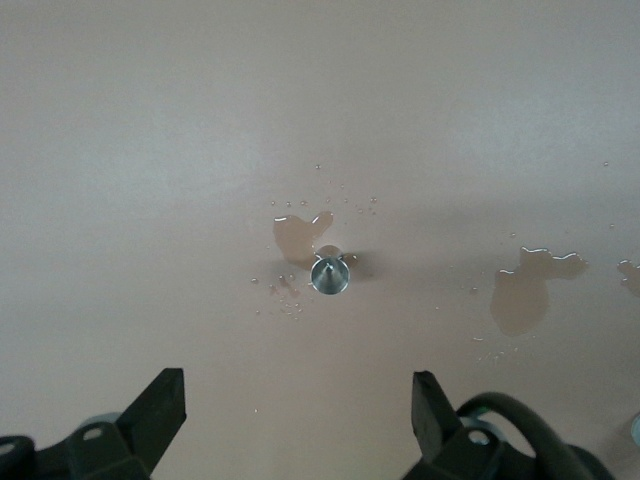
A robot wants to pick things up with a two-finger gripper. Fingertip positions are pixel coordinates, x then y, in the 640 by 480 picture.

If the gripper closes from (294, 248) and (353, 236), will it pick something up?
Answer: No

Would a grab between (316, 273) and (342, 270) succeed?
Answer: No

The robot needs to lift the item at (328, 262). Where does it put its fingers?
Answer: [[304, 272], [354, 270]]

